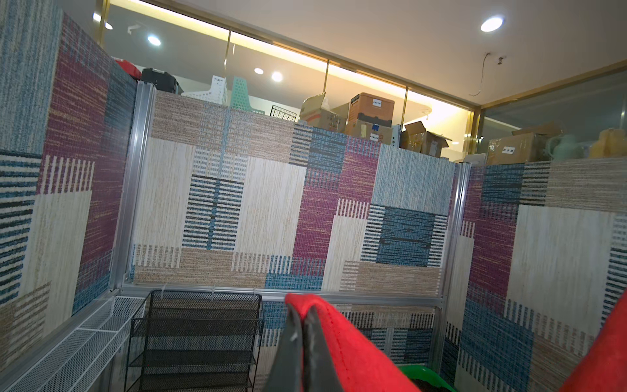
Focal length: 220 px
I want to know how far the surface at x=175, y=114 is from the camera. A rough figure will do. Say it as you would aloud.
six hundred seventy-six millimetres
which is nearer, the surface at x=312, y=155 or the surface at x=416, y=216
the surface at x=312, y=155
From the camera, how far is the surface at x=199, y=135? A rough figure will do. Say it as you would aloud.
six hundred ninety-five millimetres
Let me know the depth of the surface at x=284, y=204. A rough figure will do. Say it as you would aloud.
seven hundred seventy-five millimetres
Find the real distance, not the image one, between the surface at x=312, y=155 and the surface at x=284, y=204. A rough figure will do. Say it as you would aloud.
one hundred ninety-four millimetres
Depth of the surface at x=273, y=229 from the viewer? A rough figure will do. Say it as you would aloud.
seven hundred seventy-two millimetres
